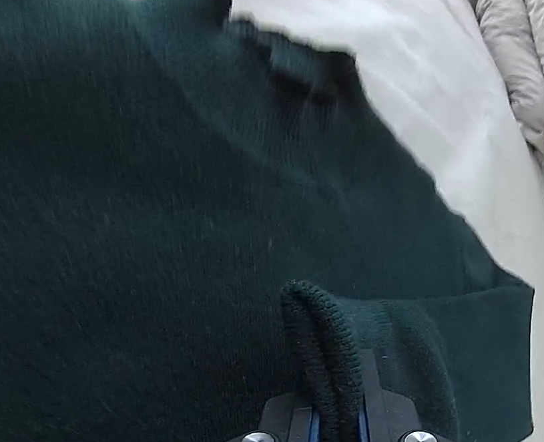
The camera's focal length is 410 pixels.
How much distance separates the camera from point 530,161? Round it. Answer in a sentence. The distance between the lens and point 530,161 is 76 cm.
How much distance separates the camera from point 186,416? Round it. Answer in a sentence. The distance between the lens and point 186,416 is 12 cm.
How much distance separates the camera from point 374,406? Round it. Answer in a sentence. The distance between the lens and point 374,406 is 9 cm.
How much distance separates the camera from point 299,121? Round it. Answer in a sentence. The distance between the lens and point 299,121 is 19 cm.
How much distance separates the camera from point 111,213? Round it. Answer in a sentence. The distance between the lens and point 111,213 is 12 cm.
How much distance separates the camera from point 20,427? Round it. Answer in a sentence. The distance between the lens and point 20,427 is 9 cm.
